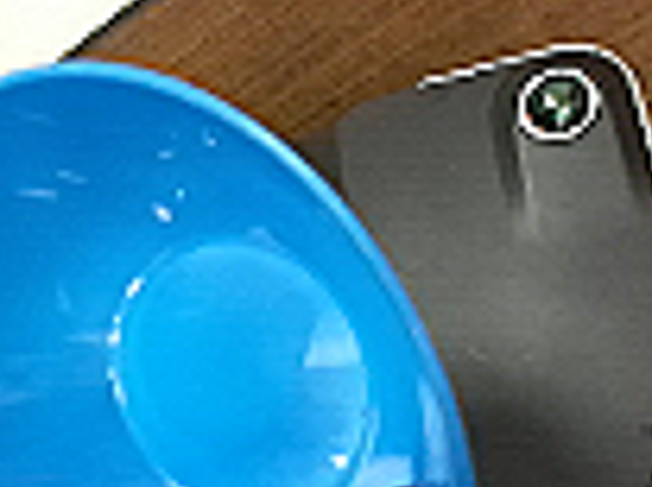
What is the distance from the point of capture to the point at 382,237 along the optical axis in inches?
18.19

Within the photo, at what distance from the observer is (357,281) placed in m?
0.149

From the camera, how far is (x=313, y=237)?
16.2cm

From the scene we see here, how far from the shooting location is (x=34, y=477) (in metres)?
0.180

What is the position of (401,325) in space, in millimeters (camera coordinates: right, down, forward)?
(16, 18, 121)

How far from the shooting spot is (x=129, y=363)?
0.199 meters

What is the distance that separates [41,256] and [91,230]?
0.018 m

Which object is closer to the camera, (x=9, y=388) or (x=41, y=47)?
(x=9, y=388)

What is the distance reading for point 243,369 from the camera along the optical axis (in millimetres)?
180

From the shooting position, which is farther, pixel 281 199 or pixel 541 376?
pixel 541 376

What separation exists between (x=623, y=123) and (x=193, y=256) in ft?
1.139

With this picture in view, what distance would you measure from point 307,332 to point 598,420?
281 mm

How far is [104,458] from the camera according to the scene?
19.1 cm

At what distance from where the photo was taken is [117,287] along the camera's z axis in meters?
0.202

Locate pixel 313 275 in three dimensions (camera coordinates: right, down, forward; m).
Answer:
(-0.004, 0.010, 0.180)

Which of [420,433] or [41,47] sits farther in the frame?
[41,47]

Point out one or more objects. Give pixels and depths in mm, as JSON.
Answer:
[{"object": "bright blue bowl", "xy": [129, 319], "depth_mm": 202}]

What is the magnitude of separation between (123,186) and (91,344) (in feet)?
0.194
